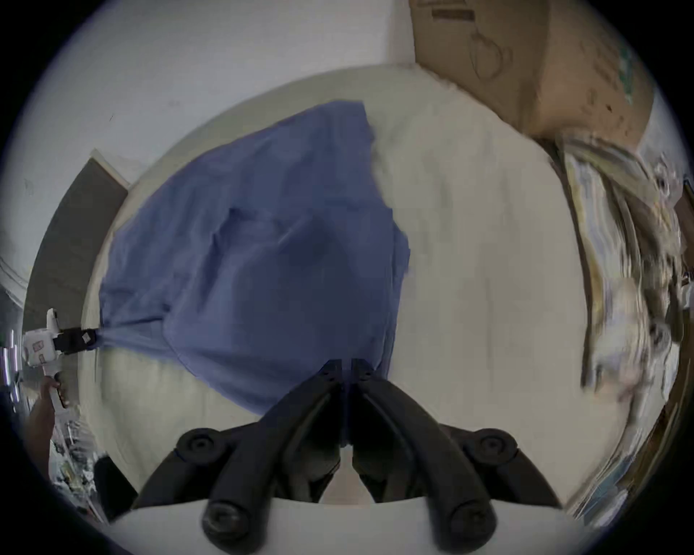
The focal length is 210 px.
Distance between the surface at (282, 290) and the surface at (191, 356) please
Reply in plain English.
=> 10.2 centimeters
Distance between the surface at (441, 447) and the surface at (217, 319) please
Reply in plain English.
=> 16.3 centimeters
Distance between the surface at (406, 282) and the surface at (418, 322) please
Reply in plain English.
=> 2.8 centimeters
Quick one: depth of the surface at (217, 319)? Reply in plain English.
=> Roughly 13.9 centimeters.
distance from camera to the surface at (277, 275)? Reply in plain English.
=> The depth is 14.5 centimeters.
The surface at (406, 282) is how far from the camera? Reply in plain English.
=> The camera is 13.6 centimeters from the surface at (406, 282).
So is the surface at (191, 356) further from the camera than 30 centimeters, would you say?
=> No
Along the viewing direction, how far away is the surface at (418, 322)? Reply in plain English.
=> Looks like 12.4 centimeters.
